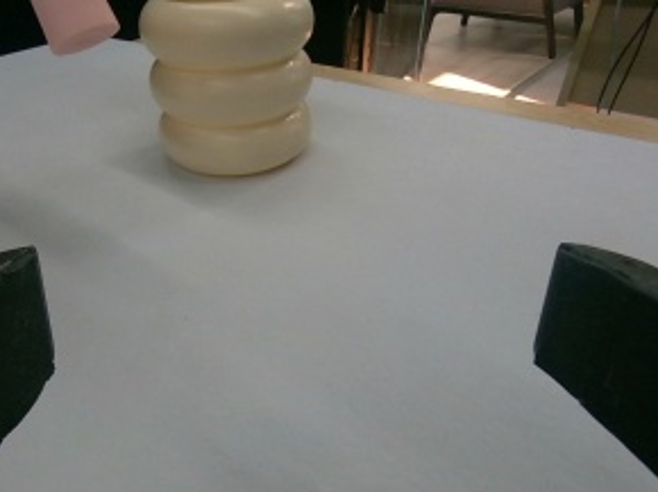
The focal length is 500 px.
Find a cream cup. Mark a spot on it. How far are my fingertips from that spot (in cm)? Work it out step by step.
Where the fingertips would meet: at (296, 300), depth ≈ 11.2 cm
Cream cup: at (232, 80), depth ≈ 27.6 cm
Ahead = object depth − fingertip depth = 27.6 − 11.2 = 16.4 cm
Right of the fingertips ≈ -2.3 cm
Down from the fingertips ≈ -11.4 cm
Straight-line distance = √(ahead² + right² + down²) = √(16.4² + (-2.3)² + (-11.4)²) = 20.1 cm
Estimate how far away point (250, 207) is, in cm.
28.6
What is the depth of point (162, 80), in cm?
29.3
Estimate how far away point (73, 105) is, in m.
0.443
